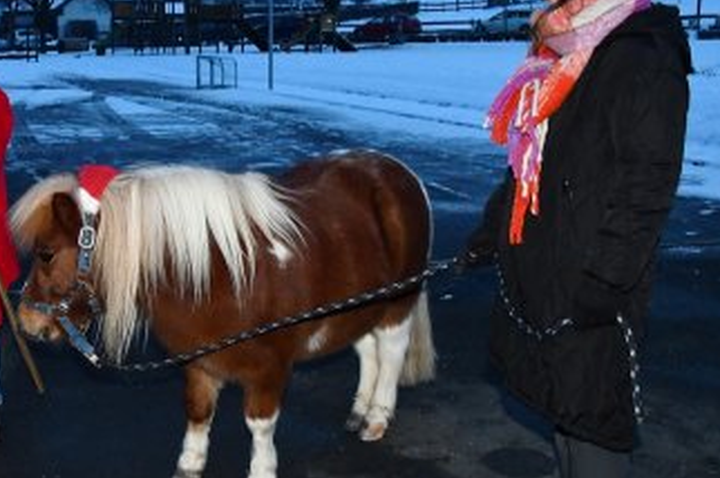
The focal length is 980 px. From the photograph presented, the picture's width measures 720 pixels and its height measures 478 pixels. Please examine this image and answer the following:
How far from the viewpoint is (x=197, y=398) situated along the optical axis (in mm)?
4131

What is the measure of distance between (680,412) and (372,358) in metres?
1.61

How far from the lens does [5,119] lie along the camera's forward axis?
4.47 meters

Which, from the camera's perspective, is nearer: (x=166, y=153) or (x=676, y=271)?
(x=676, y=271)

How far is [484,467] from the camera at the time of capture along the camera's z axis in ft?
15.0

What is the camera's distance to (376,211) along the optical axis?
4.54 metres

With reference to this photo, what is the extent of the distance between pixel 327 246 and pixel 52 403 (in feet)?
6.31

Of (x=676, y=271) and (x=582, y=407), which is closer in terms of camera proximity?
(x=582, y=407)

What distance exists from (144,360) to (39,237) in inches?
81.7

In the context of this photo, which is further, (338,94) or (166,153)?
(338,94)

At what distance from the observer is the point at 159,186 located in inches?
146

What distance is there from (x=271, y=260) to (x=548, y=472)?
162 cm

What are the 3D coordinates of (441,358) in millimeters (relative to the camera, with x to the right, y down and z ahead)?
(475, 708, 6023)

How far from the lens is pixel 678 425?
5.10 m

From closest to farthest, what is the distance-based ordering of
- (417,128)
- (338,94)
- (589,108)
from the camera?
1. (589,108)
2. (417,128)
3. (338,94)

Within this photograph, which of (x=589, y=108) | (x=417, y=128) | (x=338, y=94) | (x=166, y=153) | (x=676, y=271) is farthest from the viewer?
(x=338, y=94)

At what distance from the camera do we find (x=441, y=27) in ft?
219

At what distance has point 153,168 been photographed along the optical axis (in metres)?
3.85

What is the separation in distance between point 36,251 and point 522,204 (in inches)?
68.9

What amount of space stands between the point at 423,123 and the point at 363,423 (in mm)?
13482

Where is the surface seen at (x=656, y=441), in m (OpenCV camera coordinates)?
(1.38, 0.95, 4.91)

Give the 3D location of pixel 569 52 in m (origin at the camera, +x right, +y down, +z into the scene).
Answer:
(0.62, -0.57, 3.04)

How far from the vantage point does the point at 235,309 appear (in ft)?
12.6
